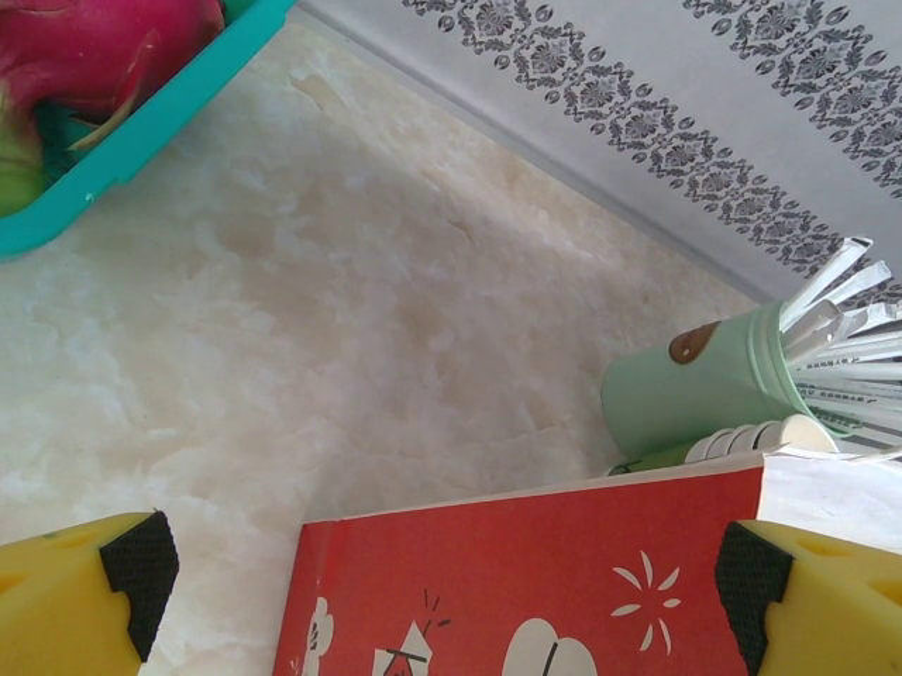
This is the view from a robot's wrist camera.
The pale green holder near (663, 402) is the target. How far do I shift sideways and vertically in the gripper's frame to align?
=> 172 millimetres right and 162 millimetres down.
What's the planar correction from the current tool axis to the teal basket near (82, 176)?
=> 141 millimetres left and 36 millimetres up.
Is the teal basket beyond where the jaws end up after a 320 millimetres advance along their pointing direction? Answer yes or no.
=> No.
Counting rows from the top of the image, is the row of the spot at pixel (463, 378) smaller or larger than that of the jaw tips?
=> Smaller.
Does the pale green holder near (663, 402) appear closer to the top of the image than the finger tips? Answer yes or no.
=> Yes.
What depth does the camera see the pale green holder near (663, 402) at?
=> 436 millimetres.
